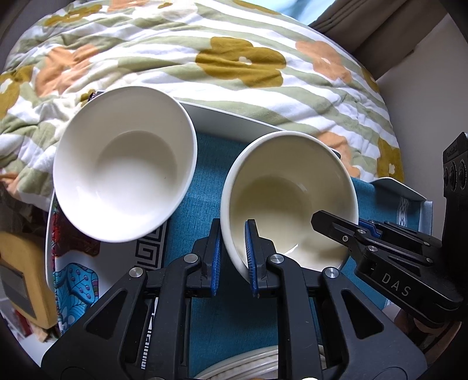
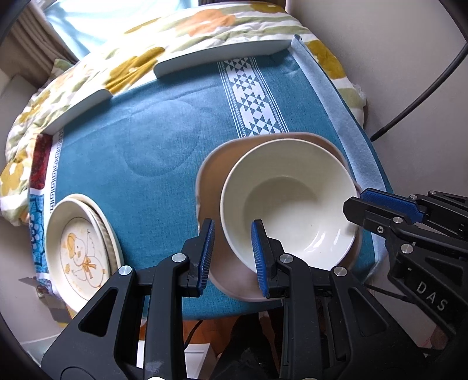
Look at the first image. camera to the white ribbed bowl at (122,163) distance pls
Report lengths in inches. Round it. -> approximately 5 inches
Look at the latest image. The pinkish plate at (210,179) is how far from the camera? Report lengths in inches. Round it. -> approximately 6 inches
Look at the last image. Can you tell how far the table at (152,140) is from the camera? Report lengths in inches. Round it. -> approximately 10 inches
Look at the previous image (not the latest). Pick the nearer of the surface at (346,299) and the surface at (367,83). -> the surface at (346,299)
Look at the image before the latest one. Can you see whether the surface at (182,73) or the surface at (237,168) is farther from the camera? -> the surface at (182,73)
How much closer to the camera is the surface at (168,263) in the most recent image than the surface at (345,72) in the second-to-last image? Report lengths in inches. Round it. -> 21 inches
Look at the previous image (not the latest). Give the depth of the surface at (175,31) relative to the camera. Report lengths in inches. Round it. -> approximately 17 inches
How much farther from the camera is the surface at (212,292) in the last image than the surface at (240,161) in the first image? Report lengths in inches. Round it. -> 3 inches
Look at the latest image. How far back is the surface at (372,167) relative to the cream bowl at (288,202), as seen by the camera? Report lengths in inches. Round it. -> approximately 1 inch
